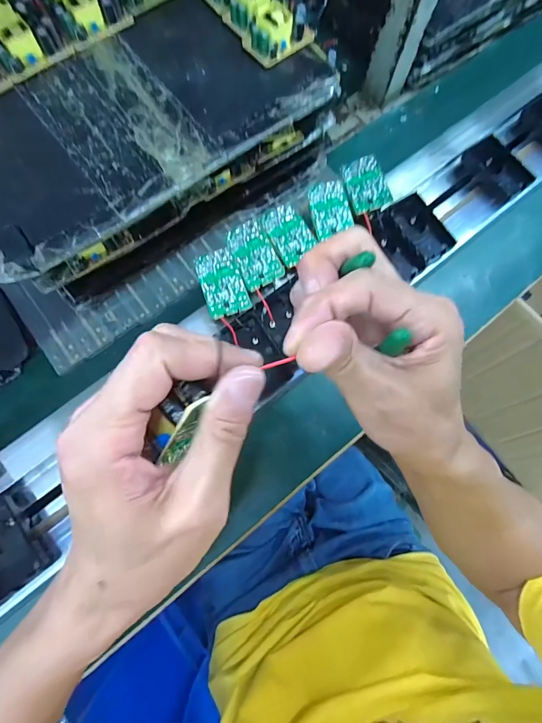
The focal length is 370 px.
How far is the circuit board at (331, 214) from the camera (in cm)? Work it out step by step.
Edge pixels: (320, 181), (336, 234)
True span ≈ 5.3 cm
Apparent span = √((336 - 320)² + (234 - 181)²) = 55 px
Depth = focal length × true span / apparent span = 370 × 5.3 / 55 = 35.7 cm
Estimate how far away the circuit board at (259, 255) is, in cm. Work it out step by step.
Edge pixels: (240, 224), (274, 285)
True span ≈ 6.5 cm
Apparent span = √((274 - 240)² + (285 - 224)²) = 70 px
Depth = focal length × true span / apparent span = 370 × 6.5 / 70 = 34.4 cm
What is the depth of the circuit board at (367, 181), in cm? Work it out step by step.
Edge pixels: (356, 159), (375, 211)
True span ≈ 5.4 cm
Apparent span = √((375 - 356)² + (211 - 159)²) = 55 px
Depth = focal length × true span / apparent span = 370 × 5.4 / 55 = 36.3 cm
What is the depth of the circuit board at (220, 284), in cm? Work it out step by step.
Edge pixels: (210, 252), (232, 315)
True span ≈ 6.1 cm
Apparent span = √((232 - 210)² + (315 - 252)²) = 67 px
Depth = focal length × true span / apparent span = 370 × 6.1 / 67 = 33.7 cm
